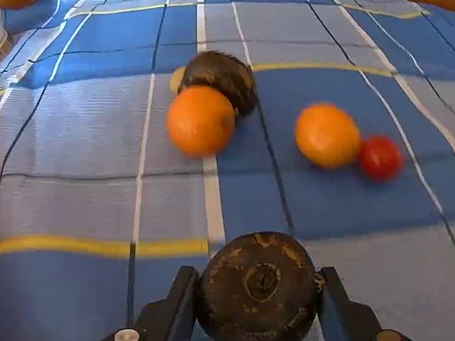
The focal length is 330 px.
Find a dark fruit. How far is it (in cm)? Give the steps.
Pixel: (260, 285)
Opposite edges: (202, 273), (316, 311)
Apparent size = √((316 - 202)² + (311 - 273)²) = 120 px
True size ≈ 4.0 cm
Distance from the camera = focal length × true size / apparent size = 330 × 4.0 / 120 = 11.0 cm
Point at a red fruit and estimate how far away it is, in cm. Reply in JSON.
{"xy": [379, 157], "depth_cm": 17.5}
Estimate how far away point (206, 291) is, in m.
0.103
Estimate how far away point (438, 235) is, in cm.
16.5
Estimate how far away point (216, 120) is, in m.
0.171
